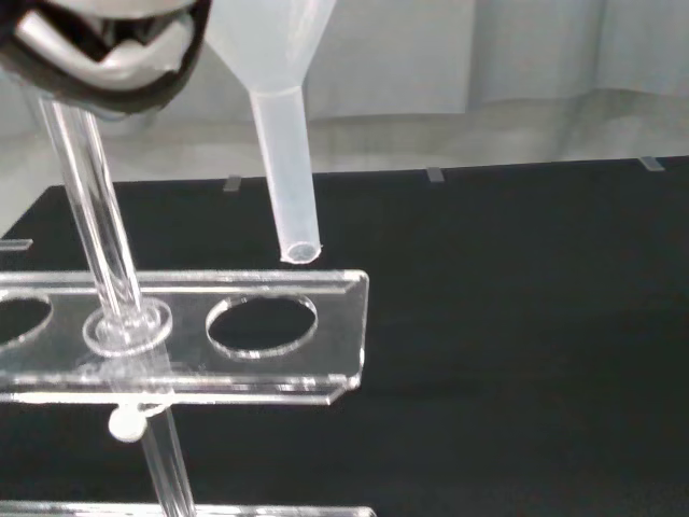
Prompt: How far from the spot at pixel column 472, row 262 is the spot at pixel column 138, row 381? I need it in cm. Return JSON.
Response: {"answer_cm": 45.0}

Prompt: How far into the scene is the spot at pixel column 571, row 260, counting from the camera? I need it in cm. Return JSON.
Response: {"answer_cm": 64.7}

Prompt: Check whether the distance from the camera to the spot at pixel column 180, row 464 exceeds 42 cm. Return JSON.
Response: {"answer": false}

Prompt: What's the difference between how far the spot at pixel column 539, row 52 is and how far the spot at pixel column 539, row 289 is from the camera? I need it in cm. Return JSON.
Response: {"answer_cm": 29.2}

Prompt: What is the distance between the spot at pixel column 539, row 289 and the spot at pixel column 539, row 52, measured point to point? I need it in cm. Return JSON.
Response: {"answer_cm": 43.3}

